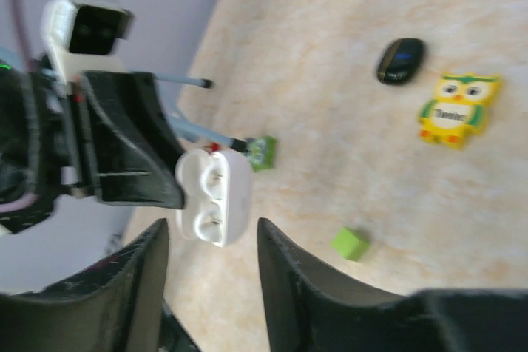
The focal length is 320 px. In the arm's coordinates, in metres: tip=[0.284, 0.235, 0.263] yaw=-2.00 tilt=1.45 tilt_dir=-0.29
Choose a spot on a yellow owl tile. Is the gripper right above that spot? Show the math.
Yellow owl tile: pixel (453, 114)
Where the gripper would land: (414, 290)
Error right in the image ≈ 0.085 m
Error up in the image ≈ 0.142 m
Image right, in the arm's axes = (cos(yaw), sin(yaw)) = (cos(-2.00), sin(-2.00)) = (-0.416, -0.909)
Image up, in the arm's axes = (-sin(yaw), cos(yaw)) = (0.909, -0.416)
Move = error right · image right + error up · image up = 0.085 · (-0.416, -0.909) + 0.142 · (0.909, -0.416) = (0.094, -0.136) m
Goal = tip + move = (0.284, 0.235) + (0.094, -0.136) = (0.378, 0.099) m
Length of the move = √(0.094² + (-0.136)²) = 0.165 m
Lined up (within 0.02 m)? 0.165 ≥ 0.02, so no
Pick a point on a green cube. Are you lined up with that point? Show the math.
Green cube: pixel (351, 245)
Where the gripper would land: (414, 290)
Error right in the image ≈ -0.039 m
Error up in the image ≈ 0.047 m
Image right, in the arm's axes = (cos(yaw), sin(yaw)) = (cos(-2.00), sin(-2.00)) = (-0.416, -0.909)
Image up, in the arm's axes = (-sin(yaw), cos(yaw)) = (0.909, -0.416)
Move = error right · image right + error up · image up = -0.039 · (-0.416, -0.909) + 0.047 · (0.909, -0.416) = (0.059, 0.016) m
Goal = tip + move = (0.284, 0.235) + (0.059, 0.016) = (0.343, 0.251) m
Length of the move = √(0.059² + 0.016²) = 0.061 m
Lined up (within 0.02 m)? 0.061 ≥ 0.02, so no
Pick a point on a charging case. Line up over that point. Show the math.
Charging case: pixel (218, 228)
Where the gripper would land: (414, 290)
Error right in the image ≈ -0.048 m
Error up in the image ≈ 0.023 m
Image right, in the arm's axes = (cos(yaw), sin(yaw)) = (cos(-2.00), sin(-2.00)) = (-0.416, -0.909)
Image up, in the arm's axes = (-sin(yaw), cos(yaw)) = (0.909, -0.416)
Move = error right · image right + error up · image up = -0.048 · (-0.416, -0.909) + 0.023 · (0.909, -0.416) = (0.041, 0.034) m
Goal = tip + move = (0.284, 0.235) + (0.041, 0.034) = (0.325, 0.269) m
Length of the move = √(0.041² + 0.034²) = 0.053 m
Lined up before the move (within 0.02 m)? 0.053 ≥ 0.02, so no
